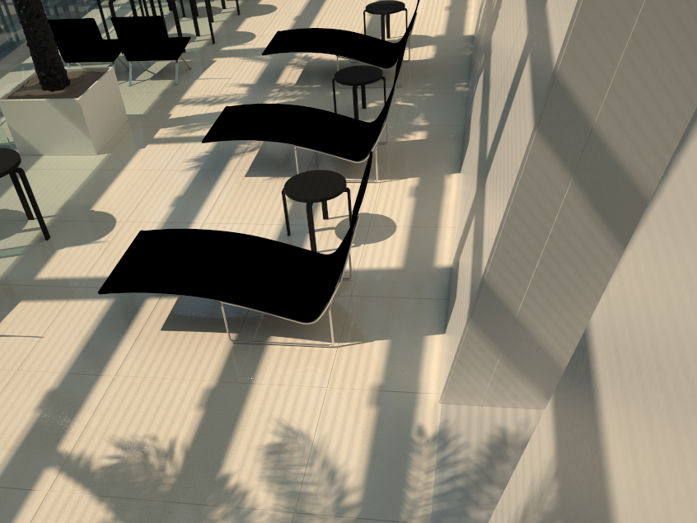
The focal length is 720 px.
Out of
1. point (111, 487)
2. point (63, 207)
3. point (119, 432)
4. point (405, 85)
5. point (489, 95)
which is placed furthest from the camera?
point (405, 85)

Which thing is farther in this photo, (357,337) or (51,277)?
(51,277)

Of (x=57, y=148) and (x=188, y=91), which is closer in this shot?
(x=57, y=148)

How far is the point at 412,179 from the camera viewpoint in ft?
25.3

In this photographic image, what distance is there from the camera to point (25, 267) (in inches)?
267

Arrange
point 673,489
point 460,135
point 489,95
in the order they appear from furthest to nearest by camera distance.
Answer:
point 460,135, point 489,95, point 673,489

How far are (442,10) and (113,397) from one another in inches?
368

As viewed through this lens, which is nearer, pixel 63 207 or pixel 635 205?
pixel 635 205

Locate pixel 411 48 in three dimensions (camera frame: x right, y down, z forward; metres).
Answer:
(0.89, -2.96, 11.08)

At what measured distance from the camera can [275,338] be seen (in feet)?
18.5

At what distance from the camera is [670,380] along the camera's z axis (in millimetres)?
1374

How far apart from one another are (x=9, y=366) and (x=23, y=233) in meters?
2.16

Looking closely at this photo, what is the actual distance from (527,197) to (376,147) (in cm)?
367

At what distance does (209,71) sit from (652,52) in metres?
8.29

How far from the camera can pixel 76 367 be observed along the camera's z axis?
548 cm

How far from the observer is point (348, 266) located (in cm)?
642

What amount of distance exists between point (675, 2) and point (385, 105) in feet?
16.0

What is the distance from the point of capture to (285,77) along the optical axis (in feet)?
34.3

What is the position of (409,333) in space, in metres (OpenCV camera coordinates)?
(0.47, 0.55, 5.57)

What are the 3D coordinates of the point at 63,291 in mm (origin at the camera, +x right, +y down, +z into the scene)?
(-2514, 269, 6389)

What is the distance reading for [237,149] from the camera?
863 centimetres

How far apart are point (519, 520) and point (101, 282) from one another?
17.0 ft

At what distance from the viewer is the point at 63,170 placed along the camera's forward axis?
8.49 metres
